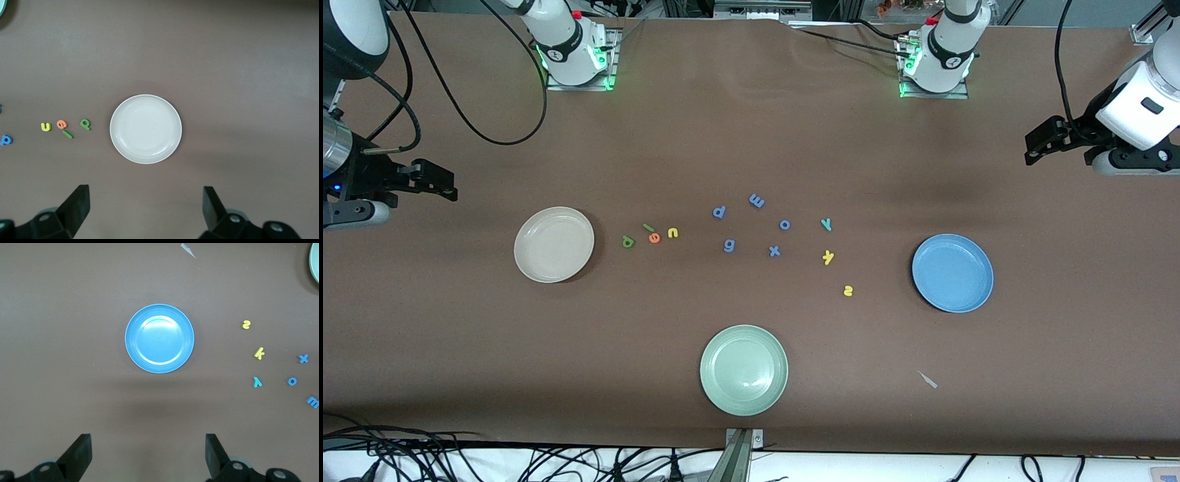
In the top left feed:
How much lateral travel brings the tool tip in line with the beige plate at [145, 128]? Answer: 3.0 centimetres left
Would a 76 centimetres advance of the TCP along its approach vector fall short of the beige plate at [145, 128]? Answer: No
